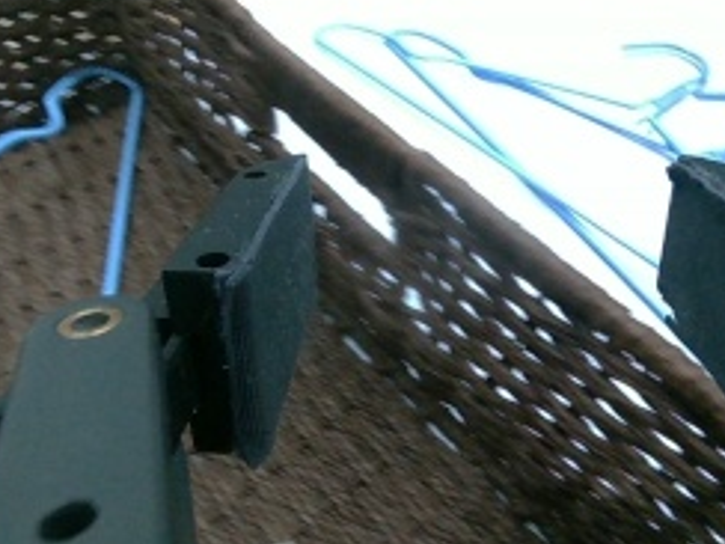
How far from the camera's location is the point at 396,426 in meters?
0.260

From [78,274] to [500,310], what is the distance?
200mm

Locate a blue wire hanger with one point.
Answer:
(126, 159)

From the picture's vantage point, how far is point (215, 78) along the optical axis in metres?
0.282

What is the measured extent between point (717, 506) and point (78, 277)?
0.876 feet

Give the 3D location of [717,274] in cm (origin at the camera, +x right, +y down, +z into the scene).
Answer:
(5.4, 0.0, 9.2)

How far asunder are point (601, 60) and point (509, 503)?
32.0 cm

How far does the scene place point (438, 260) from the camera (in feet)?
0.686

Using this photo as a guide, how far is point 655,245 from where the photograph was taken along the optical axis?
32.5 centimetres

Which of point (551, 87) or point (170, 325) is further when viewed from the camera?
point (551, 87)

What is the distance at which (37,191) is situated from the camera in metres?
0.335

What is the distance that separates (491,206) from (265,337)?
110 millimetres

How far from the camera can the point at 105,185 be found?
0.337m

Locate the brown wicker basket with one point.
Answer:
[533,337]

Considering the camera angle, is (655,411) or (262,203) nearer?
(262,203)

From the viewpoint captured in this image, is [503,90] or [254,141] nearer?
[254,141]

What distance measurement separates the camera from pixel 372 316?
0.254 m

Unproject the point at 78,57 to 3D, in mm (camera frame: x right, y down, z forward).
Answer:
(-148, -114, 361)

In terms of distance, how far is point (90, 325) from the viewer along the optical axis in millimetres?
82
